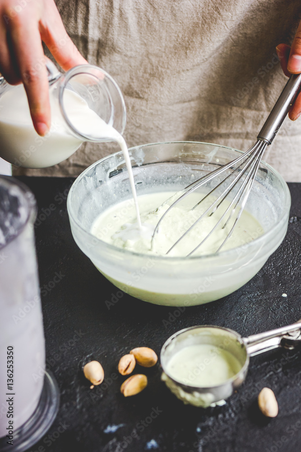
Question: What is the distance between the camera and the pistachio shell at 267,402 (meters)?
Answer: 0.43 m

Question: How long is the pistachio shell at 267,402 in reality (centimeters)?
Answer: 2 cm

